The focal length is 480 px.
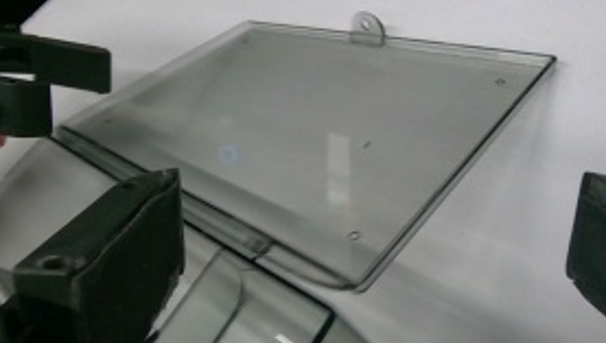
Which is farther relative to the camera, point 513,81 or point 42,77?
point 42,77

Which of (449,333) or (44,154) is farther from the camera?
(44,154)

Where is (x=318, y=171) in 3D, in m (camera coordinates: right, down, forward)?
(0.007, 0.000, 0.198)

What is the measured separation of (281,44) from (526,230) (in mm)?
173

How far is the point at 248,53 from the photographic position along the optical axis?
0.913 feet

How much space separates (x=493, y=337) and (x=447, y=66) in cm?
11.4

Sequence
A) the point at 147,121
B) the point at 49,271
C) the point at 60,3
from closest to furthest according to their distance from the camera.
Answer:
the point at 49,271 → the point at 147,121 → the point at 60,3

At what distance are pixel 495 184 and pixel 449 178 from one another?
1.6 cm

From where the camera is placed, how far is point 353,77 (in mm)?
223

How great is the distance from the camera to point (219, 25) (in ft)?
1.03

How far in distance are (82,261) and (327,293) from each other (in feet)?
0.36

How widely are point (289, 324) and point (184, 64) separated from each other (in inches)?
7.80

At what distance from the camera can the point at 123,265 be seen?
0.07 m

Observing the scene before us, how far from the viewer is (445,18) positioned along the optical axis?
0.22m

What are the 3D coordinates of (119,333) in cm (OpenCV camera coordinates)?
(-2.7, 2.4, 7.2)

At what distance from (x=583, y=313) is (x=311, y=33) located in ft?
0.63

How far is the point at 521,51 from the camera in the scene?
0.605ft

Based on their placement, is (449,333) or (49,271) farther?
(449,333)

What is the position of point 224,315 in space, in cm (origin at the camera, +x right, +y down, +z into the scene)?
(-2.8, 5.3, 17.7)

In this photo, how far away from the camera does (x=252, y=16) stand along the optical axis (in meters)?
0.30

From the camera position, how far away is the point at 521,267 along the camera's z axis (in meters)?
0.14

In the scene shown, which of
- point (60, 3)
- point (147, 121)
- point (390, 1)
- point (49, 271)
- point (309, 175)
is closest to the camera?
point (49, 271)

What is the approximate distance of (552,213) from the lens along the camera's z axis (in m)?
0.14
